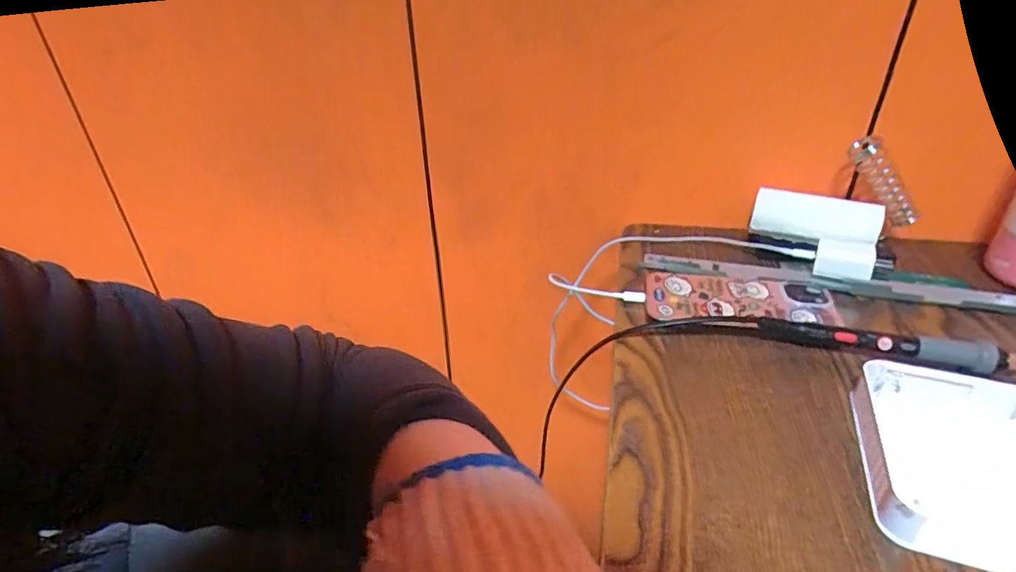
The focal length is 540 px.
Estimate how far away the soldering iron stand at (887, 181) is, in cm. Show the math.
Endpoints: (858, 139), (904, 226)
True size ~ 8.5 cm
Size in the image = sqrt((904 - 858)**2 + (226 - 139)**2) = 98 px
Distance from the camera = focal length * true size / size in the image = 540 * 8.5 / 98 = 46.8 cm
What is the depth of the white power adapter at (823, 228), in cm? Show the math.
Endpoints: (748, 224), (876, 244)
True size ~ 11.2 cm
Size in the image = sqrt((876 - 748)**2 + (244 - 224)**2) = 130 px
Distance from the camera = focal length * true size / size in the image = 540 * 11.2 / 130 = 46.5 cm
